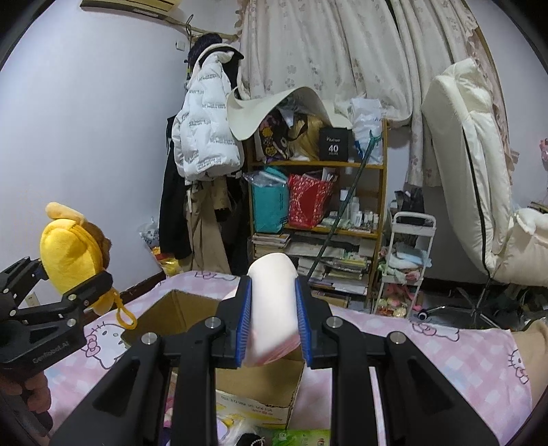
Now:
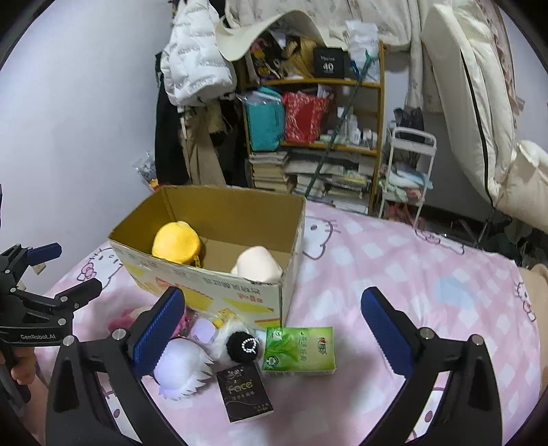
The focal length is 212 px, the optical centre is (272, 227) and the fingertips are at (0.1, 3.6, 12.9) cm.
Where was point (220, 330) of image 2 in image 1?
[231, 430]
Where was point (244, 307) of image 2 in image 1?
[254, 416]
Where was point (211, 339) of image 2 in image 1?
[223, 437]
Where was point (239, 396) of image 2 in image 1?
out of view
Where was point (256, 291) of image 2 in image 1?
[269, 410]
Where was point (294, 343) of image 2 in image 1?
[297, 442]
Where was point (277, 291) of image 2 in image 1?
[287, 411]
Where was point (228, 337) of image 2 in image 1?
[238, 437]
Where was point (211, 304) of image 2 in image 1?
[224, 409]
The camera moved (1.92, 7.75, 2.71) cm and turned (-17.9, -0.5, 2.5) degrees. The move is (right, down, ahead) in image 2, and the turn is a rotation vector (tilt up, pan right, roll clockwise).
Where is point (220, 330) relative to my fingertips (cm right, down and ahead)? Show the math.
In image 1: (231, 430)
Lens distortion: too large to triangulate
Estimated depth ≈ 21.9 cm
Right of the camera ≈ -6.0 cm
Down from the camera ≈ 11.9 cm
Offset = (right, down, depth) - fingertips = (-6.0, 11.9, 21.9) - (0.1, 3.6, 12.9) = (-6.1, 8.3, 9.0) cm
Is that point where the fingertips would close? no
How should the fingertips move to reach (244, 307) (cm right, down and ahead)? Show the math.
In image 1: (254, 416)
Lens distortion: noticeable, but triangulation still works here
With the camera's turn undone = (254, 416) rotated by (17.9, 0.5, -2.5) degrees = (264, 321)
Disparity in x = 264 - 244 = 20 px
Pixels from centre = 264 - 272 = -8 px
Depth = (focal length × move right - pixels from centre × move ahead) / disparity = (212 × 1.92 - (-8) × 2.71) / 20 = (407.04 - (-21.68)) / 20 = 428.72 / 20 = 21.4 cm
Right of the camera ≈ -3.1 cm
Down from the camera ≈ 8.5 cm
Offset = (right, down, depth) - fingertips = (-3.1, 8.5, 21.4) - (0.1, 3.6, 12.9) = (-3.2, 4.9, 8.5) cm
Is that point where the fingertips would close? no
